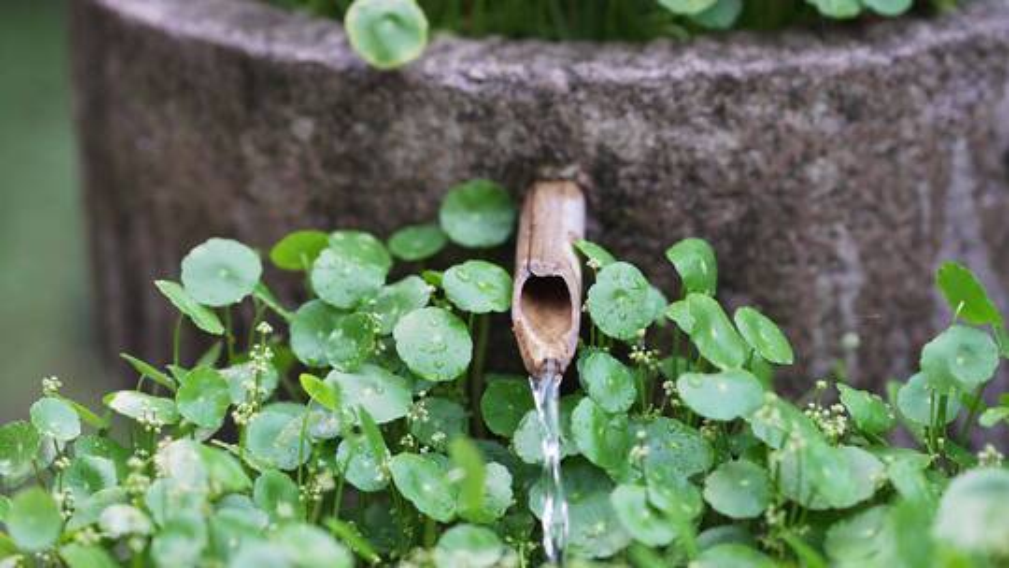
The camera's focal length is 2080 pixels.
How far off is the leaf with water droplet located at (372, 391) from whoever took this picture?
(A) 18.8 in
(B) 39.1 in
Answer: B
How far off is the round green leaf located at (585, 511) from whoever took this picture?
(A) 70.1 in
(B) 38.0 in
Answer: B
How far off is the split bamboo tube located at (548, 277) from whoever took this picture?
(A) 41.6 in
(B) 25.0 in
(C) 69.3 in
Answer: A
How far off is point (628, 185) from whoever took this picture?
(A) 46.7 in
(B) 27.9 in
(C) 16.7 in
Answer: A
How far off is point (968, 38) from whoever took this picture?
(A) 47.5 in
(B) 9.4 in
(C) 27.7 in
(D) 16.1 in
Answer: A
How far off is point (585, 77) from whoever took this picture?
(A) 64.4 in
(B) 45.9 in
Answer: B
